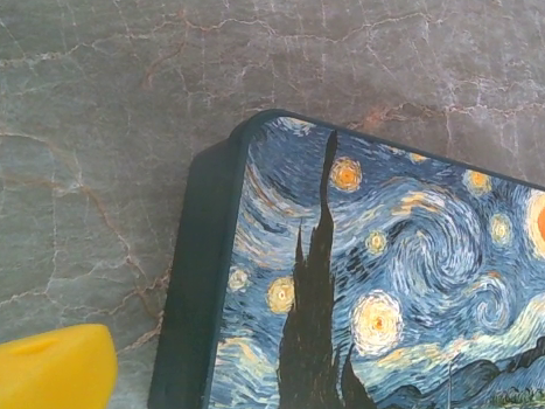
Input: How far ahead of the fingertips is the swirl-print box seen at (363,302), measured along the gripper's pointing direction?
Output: 5.9cm
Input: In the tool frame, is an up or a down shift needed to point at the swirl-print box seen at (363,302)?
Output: down
